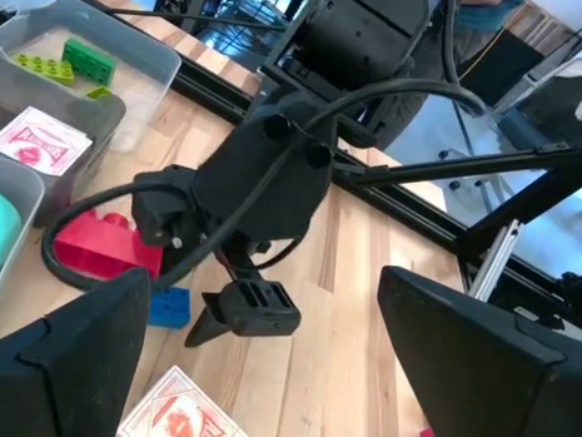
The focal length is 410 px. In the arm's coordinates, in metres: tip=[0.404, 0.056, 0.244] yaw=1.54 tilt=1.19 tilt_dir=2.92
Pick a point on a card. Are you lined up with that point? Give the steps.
Card: at (41, 144)
Where the gripper would land, going straight down: below the image
Gap right in the image ~ -0.122 m
Gap up in the image ~ 0.251 m
Image right, in the arm's axes = (cos(yaw), sin(yaw)) = (cos(1.54), sin(1.54)) = (0.031, 1.000)
Image up, in the arm's axes = (-sin(yaw), cos(yaw)) = (-1.000, 0.031)
Move = gap right * image right + gap up * image up = -0.122 * (0.031, 1.000) + 0.251 * (-1.000, 0.031) = (-0.255, -0.114) m
Goal = tip + move = (0.404, 0.056) + (-0.255, -0.114) = (0.149, -0.058) m
Length of the move = sqrt((-0.255)**2 + (-0.114)**2) = 0.279 m
Lined up (within 0.02 m)? 0.279 >= 0.02, so no
